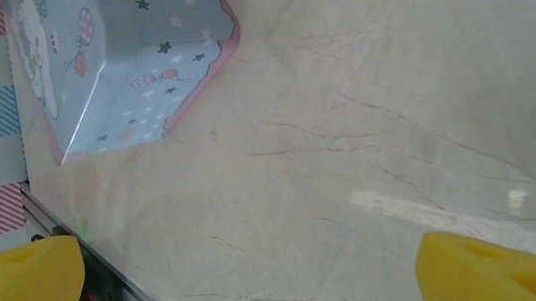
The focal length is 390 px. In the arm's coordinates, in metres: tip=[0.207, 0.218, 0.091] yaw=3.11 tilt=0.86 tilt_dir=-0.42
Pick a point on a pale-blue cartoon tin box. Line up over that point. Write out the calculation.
Pale-blue cartoon tin box: at (120, 19)
Spot straight below the gripper: (405, 173)
Error right in the image ≈ -0.097 m
Error up in the image ≈ 0.061 m
Image right, in the arm's axes = (cos(yaw), sin(yaw)) = (cos(3.11), sin(3.11)) = (-1.000, 0.032)
Image up, in the arm's axes = (-sin(yaw), cos(yaw)) = (-0.032, -1.000)
Move = error right · image right + error up · image up = -0.097 · (-1.000, 0.032) + 0.061 · (-0.032, -1.000) = (0.095, -0.064) m
Goal = tip + move = (0.207, 0.218) + (0.095, -0.064) = (0.302, 0.154) m
Distance to move = √(0.095² + (-0.064)²) = 0.115 m
Lined up before the move (within 0.02 m)? 0.115 ≥ 0.02, so no
